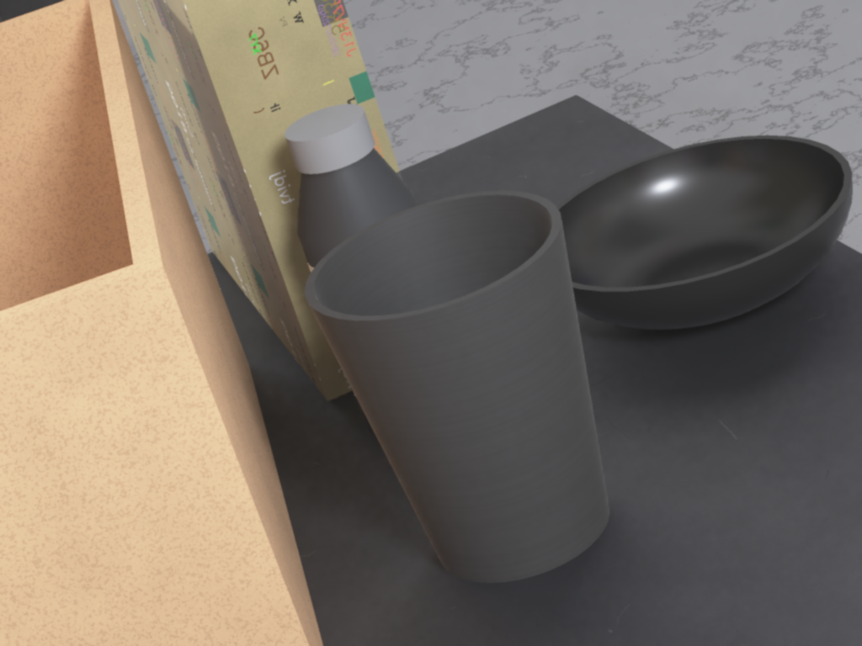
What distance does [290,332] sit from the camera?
37.22 inches

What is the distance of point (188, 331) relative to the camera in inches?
25.29

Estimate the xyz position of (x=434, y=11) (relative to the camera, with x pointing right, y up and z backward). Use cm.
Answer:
(0.7, 54.2, -410.3)

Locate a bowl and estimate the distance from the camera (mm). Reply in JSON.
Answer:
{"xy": [704, 230], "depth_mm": 945}

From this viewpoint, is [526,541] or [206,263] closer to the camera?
[526,541]

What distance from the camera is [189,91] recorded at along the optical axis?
0.938 metres

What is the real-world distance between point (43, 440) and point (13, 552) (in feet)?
0.116

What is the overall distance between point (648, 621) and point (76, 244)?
1.051ft

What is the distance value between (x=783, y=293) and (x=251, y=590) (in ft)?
0.972

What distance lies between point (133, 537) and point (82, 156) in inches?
11.52

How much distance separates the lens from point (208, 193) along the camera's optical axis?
3.348 feet

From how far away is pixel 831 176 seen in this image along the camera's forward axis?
909 millimetres

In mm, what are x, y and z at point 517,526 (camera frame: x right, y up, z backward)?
(28, -65, -756)

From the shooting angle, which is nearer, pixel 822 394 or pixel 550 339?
pixel 550 339

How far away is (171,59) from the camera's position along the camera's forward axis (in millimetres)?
953

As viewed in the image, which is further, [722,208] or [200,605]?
[722,208]

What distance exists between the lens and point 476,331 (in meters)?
0.717

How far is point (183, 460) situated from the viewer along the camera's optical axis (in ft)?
2.155
